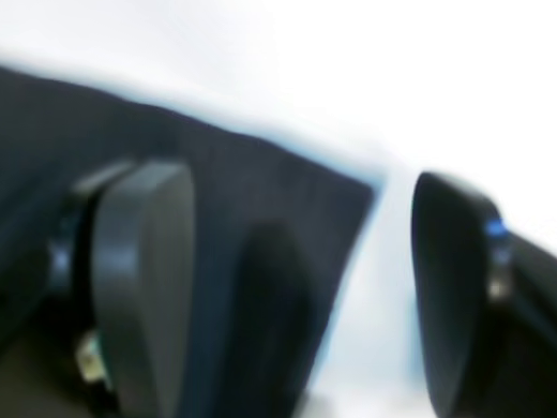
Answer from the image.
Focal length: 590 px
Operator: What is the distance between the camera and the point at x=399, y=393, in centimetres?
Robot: It's 15.8 cm away.
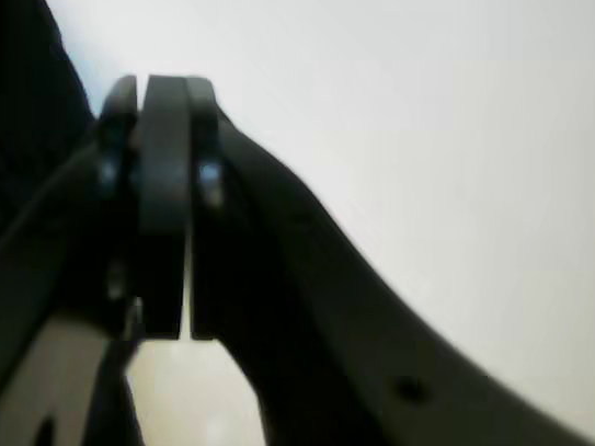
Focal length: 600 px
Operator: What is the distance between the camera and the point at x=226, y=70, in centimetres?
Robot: It's 20.1 cm away.
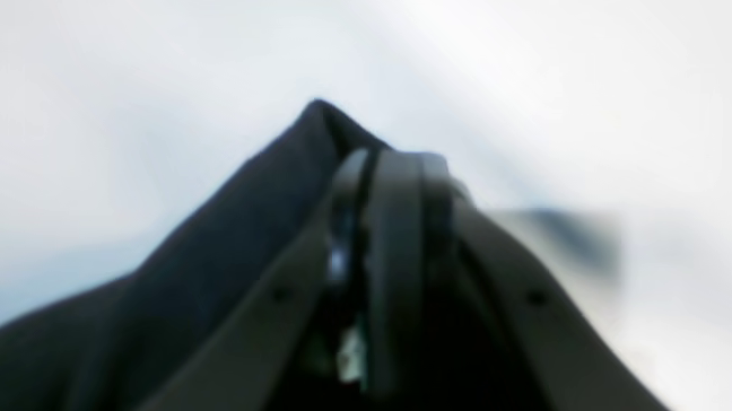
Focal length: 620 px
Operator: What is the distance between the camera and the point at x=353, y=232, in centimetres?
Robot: It's 9.7 cm away.
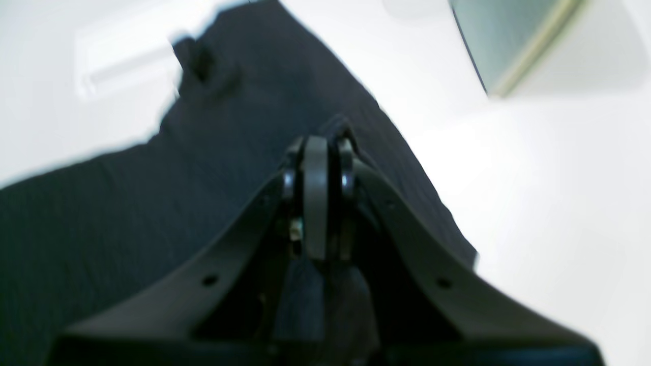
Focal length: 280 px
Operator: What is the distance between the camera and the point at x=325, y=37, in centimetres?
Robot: It's 29.0 cm away.
